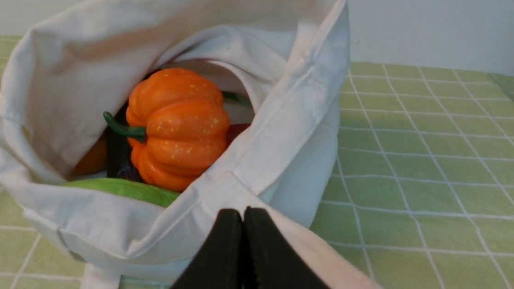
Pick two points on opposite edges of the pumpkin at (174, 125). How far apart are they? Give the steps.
Physical size ≈ 8.0 cm
Edges: (132, 162), (218, 88)
Apparent size = √((218 − 132)² + (162 − 88)²) = 113 px
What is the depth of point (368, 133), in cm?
43.0
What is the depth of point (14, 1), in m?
0.530
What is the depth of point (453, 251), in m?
0.305
